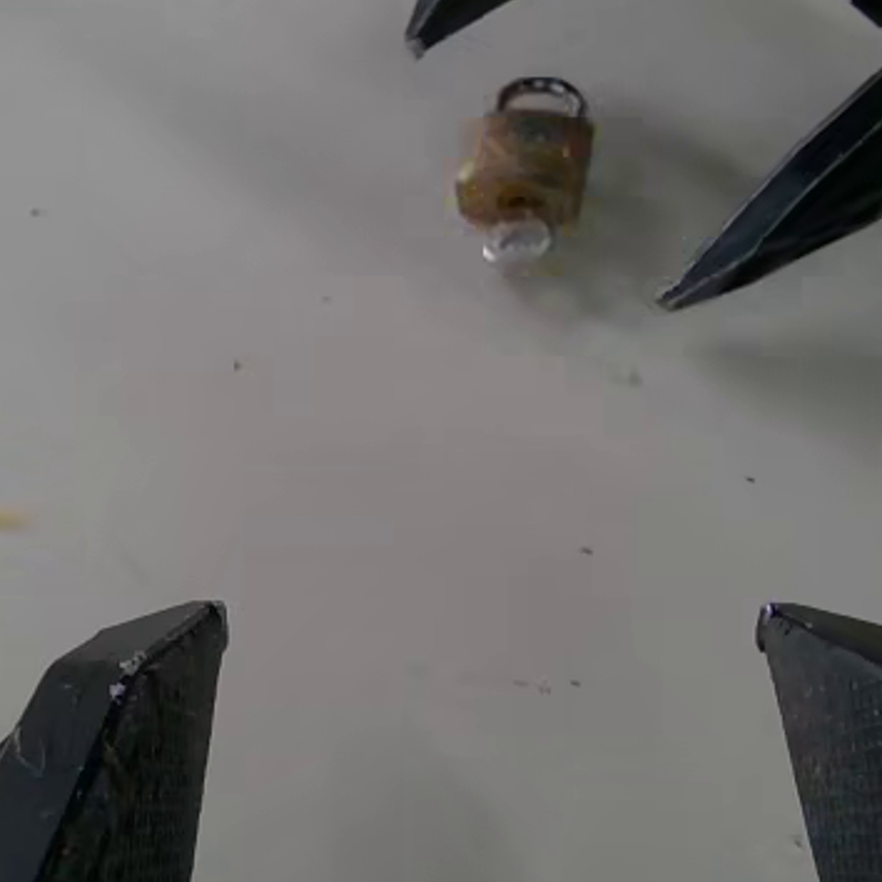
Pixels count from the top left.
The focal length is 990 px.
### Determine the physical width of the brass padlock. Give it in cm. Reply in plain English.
The brass padlock is roughly 2.5cm across.

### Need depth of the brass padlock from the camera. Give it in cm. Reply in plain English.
By my estimate, the brass padlock is 19.2cm from the camera.

